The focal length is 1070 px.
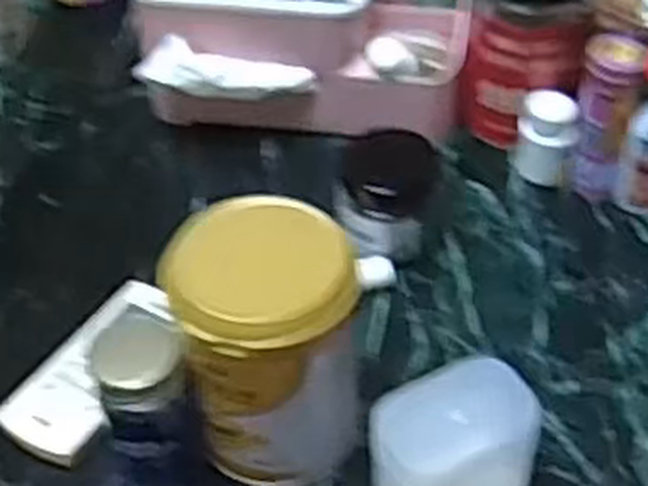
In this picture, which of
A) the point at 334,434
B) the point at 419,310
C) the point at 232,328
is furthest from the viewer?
the point at 419,310

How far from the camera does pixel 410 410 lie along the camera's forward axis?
1.849 ft

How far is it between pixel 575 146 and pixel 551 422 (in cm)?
22.4

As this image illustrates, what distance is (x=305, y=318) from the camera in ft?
1.763

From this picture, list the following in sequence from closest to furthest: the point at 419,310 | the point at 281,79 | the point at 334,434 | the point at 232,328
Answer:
1. the point at 232,328
2. the point at 334,434
3. the point at 419,310
4. the point at 281,79

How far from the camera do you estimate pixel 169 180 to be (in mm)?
814

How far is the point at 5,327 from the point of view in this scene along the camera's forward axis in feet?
2.360

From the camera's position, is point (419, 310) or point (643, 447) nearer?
point (643, 447)

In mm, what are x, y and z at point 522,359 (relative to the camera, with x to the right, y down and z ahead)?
(127, 74, 677)

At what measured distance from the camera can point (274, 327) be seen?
53.2 cm

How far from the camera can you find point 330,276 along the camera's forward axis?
548 millimetres

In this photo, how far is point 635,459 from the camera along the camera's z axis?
2.044ft

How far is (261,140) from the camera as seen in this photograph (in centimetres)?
84.3

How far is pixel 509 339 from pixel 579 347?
0.148 ft

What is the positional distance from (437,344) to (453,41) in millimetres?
245

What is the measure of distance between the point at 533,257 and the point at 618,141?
0.102 m

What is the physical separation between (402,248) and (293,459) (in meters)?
0.185

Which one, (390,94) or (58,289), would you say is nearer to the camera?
(58,289)

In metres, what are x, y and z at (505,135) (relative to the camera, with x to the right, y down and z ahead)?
(0.139, -0.083, 0.815)

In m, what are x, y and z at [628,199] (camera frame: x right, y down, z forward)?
(0.223, -0.032, 0.775)

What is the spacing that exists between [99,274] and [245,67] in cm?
18.6

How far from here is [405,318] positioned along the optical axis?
71.0 cm

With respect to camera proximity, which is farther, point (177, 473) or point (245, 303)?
point (177, 473)
